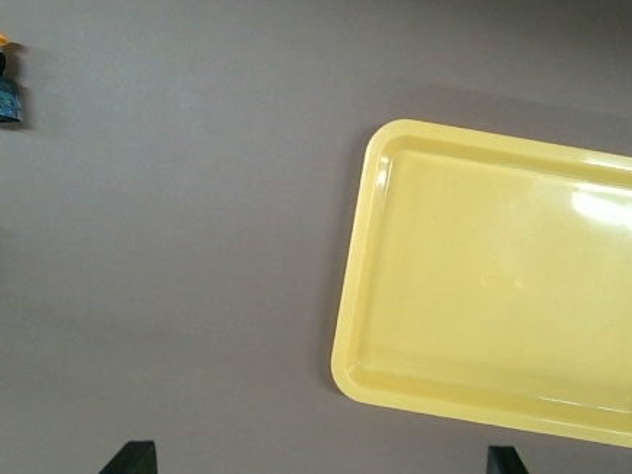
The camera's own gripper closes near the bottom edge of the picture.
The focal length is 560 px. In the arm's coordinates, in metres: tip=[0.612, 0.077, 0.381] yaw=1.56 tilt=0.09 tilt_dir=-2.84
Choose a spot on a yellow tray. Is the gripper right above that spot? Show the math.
Yellow tray: pixel (529, 278)
Where the gripper would land: (360, 304)
Offset right in the image ~ 0.163 m
Offset up in the image ~ 0.021 m
Image right, in the arm's axes = (cos(yaw), sin(yaw)) = (cos(1.56), sin(1.56)) = (0.011, 1.000)
Image up, in the arm's axes = (-sin(yaw), cos(yaw)) = (-1.000, 0.011)
Move = offset right * image right + offset up * image up = 0.163 * (0.011, 1.000) + 0.021 * (-1.000, 0.011) = (-0.019, 0.163) m
New position = tip + move = (0.612, 0.077) + (-0.019, 0.163) = (0.593, 0.240) m
Distance to move = sqrt((-0.019)**2 + 0.163**2) = 0.164 m
Lined up (within 0.02 m)? 0.164 >= 0.02, so no
